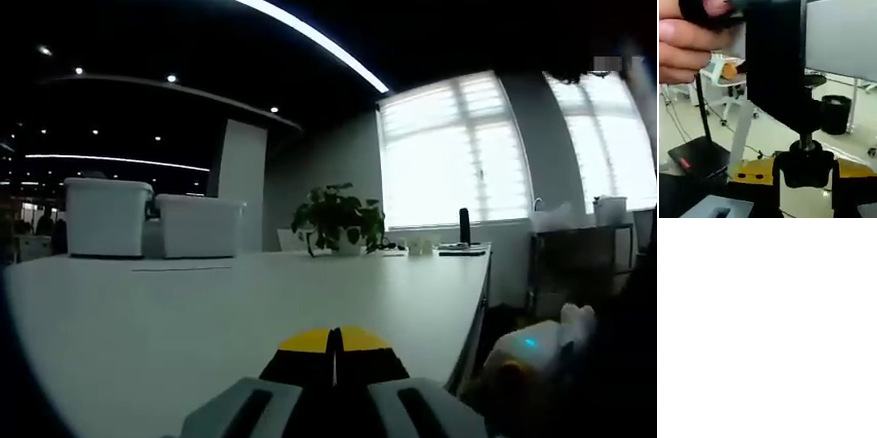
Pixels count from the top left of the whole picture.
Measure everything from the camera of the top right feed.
From where the camera sits, does the black knob at x=804, y=166 lie nearer than the black clamp fixture at x=776, y=72? No
what is distance of the black waste bin at x=835, y=115 to the camera
I need it in meters. That's 1.37 meters.
Guess how far pixel x=731, y=98 is from the lens. I need it in meters. Depth: 1.69 meters.
i need the depth for pixel x=697, y=160
I need it in meters. Its depth is about 0.99 meters.
